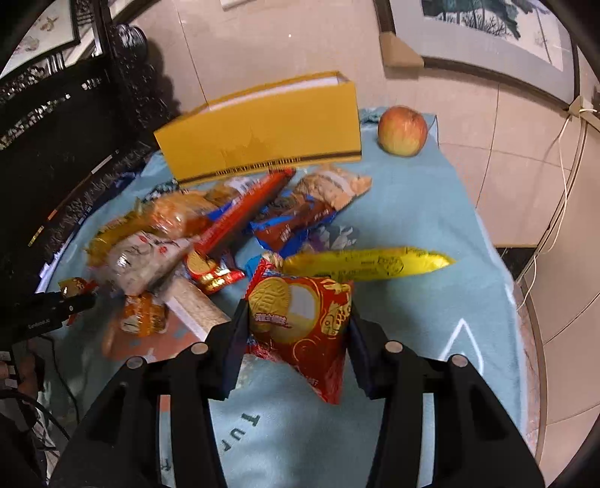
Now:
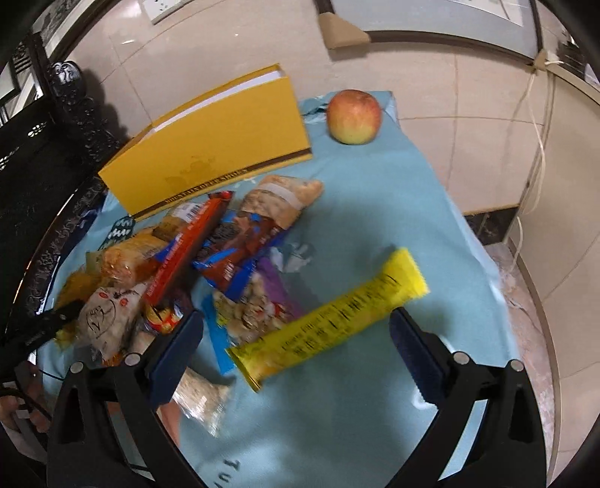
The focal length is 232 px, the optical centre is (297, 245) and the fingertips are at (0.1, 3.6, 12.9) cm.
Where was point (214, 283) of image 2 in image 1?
[266, 244]
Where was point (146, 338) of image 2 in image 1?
[186, 284]
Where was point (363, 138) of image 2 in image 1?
[408, 151]
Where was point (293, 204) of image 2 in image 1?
[346, 191]
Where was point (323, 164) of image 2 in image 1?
[369, 168]
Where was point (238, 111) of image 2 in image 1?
[304, 105]
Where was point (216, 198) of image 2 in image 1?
[278, 172]
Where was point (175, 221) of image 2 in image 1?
[227, 190]
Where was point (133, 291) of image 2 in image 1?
[175, 243]
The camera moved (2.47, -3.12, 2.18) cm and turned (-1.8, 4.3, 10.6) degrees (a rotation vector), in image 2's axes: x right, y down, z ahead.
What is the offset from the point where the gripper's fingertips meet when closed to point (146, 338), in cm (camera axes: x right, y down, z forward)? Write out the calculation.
In image 1: (186, 284)
Lens distortion: too large to triangulate
Depth ~ 15.2 cm
Right of the camera ~ -12.5 cm
Down from the camera ~ 7.7 cm
Offset = (right, down, depth) - fingertips = (-12.5, 7.7, 15.2) - (0.1, 3.6, 12.9) = (-12.6, 4.1, 2.3) cm
Would closing now pinch that exact spot? no
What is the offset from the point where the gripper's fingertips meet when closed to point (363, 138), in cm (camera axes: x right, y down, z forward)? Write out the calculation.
In image 1: (408, 151)
Lens distortion: too large to triangulate
Depth ~ 27.8 cm
Right of the camera ~ 8.9 cm
Down from the camera ~ -14.3 cm
Offset = (right, down, depth) - fingertips = (8.9, -14.3, 27.8) - (0.1, 3.6, 12.9) = (8.8, -17.9, 14.9) cm
Would closing now pinch that exact spot? no
